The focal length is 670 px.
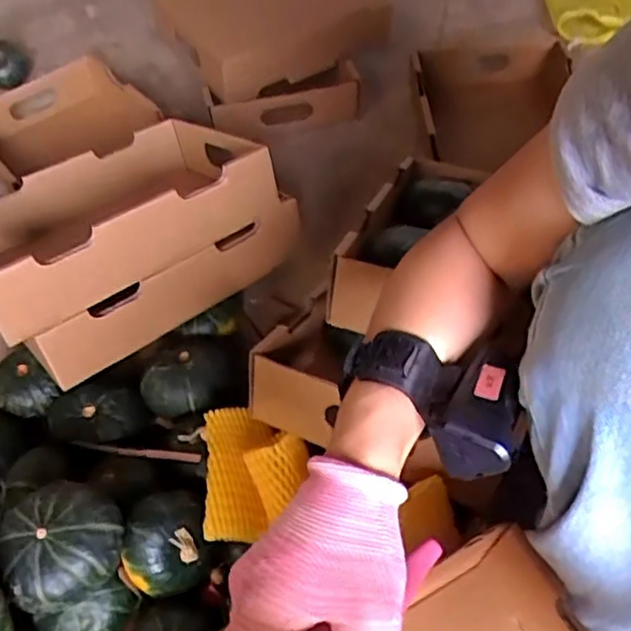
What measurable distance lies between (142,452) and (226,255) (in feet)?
0.67

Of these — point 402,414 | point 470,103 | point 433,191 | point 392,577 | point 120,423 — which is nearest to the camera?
point 392,577

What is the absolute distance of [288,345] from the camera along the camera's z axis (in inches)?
22.63

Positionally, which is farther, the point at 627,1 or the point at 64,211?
the point at 627,1

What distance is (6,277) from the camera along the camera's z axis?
0.53 metres

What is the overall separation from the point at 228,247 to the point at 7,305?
0.696ft

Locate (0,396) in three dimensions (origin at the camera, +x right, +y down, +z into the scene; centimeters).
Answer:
(-31.0, 7.9, 66.0)

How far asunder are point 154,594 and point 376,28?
84.0 cm

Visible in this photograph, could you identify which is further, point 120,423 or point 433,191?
point 433,191

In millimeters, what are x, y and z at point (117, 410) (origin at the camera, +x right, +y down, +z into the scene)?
(-188, 90, 637)

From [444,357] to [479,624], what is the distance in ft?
0.64

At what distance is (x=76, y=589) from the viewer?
49.1cm

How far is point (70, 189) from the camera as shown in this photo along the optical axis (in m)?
0.72

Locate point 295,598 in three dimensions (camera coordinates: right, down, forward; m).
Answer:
(-0.009, 0.124, 0.293)

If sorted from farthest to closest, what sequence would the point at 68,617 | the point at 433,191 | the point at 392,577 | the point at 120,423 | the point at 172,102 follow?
the point at 172,102 > the point at 433,191 > the point at 120,423 > the point at 68,617 > the point at 392,577

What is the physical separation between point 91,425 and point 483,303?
40.6 cm

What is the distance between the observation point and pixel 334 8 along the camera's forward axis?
106.4 cm

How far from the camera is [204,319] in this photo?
69.2 cm

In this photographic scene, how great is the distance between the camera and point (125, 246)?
0.59 metres

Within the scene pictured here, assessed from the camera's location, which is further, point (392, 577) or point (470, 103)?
point (470, 103)

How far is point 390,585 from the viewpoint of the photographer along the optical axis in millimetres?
290

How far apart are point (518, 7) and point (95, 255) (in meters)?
0.93

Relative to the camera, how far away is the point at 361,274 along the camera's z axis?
0.53 m
